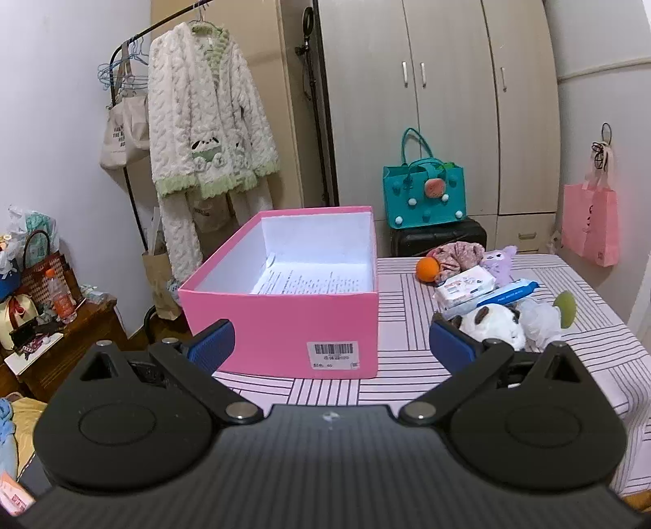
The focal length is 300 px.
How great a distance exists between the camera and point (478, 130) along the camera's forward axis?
1055 millimetres

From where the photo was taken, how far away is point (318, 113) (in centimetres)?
130.7

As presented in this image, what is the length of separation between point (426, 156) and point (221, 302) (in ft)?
3.48

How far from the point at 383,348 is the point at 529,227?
48.37 inches

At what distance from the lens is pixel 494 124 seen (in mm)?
1034

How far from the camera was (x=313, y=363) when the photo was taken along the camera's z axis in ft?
0.97

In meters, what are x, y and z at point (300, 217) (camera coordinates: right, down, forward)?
(-0.049, -0.060, 0.534)

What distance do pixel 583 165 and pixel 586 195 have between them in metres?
0.19

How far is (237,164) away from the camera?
3.402 feet

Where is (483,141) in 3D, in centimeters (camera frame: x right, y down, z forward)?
(63.2, -44.7, 107.0)

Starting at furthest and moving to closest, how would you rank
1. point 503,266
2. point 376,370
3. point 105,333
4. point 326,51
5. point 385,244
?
1. point 385,244
2. point 326,51
3. point 105,333
4. point 503,266
5. point 376,370

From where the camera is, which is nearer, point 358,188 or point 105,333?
point 105,333

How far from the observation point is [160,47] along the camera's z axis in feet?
2.25

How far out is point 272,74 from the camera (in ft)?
3.71

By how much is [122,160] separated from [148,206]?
0.32 m

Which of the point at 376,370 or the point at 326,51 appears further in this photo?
the point at 326,51

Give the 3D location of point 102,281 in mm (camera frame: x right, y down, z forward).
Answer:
(-1026, 137, 1098)

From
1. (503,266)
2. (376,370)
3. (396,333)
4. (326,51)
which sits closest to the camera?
(376,370)

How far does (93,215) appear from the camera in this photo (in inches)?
41.11

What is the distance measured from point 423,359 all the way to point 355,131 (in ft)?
3.21

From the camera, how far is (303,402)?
27.8 cm

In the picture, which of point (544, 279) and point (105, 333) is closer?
point (544, 279)

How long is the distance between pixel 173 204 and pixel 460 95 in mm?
1122
